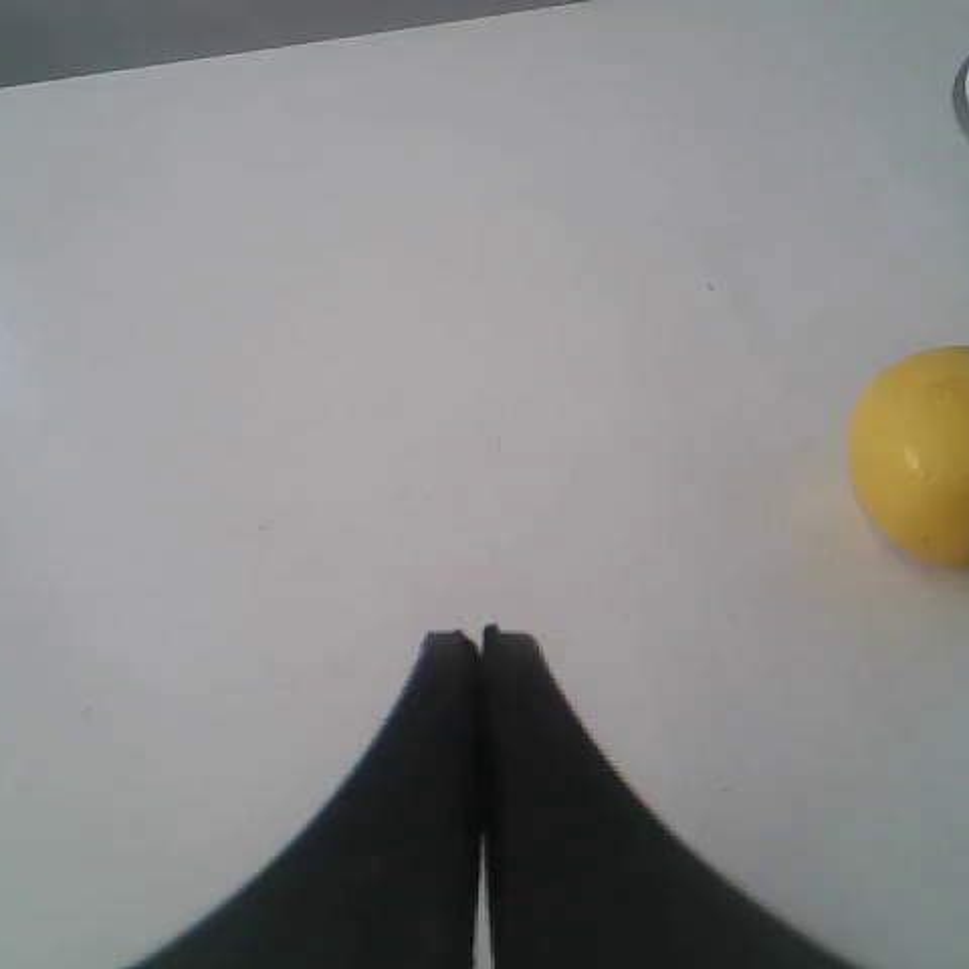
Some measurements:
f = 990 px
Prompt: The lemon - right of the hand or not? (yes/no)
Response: yes

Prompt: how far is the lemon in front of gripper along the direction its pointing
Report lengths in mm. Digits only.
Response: 136

